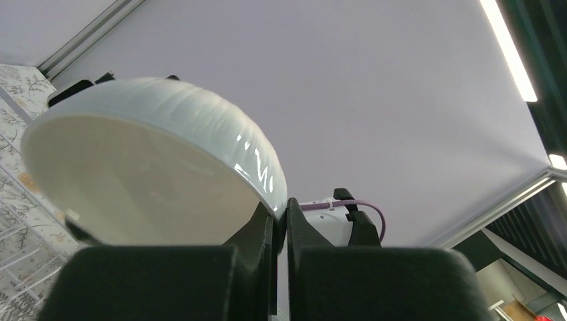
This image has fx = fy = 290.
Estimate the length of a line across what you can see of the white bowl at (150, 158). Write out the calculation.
True size ~ 11.1 cm
Opposite edges: (24, 161), (278, 161)
Size in the image = 278 - 24 = 254 px
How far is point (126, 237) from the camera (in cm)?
17.0
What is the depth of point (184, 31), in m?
0.689
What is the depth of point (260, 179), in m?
0.115
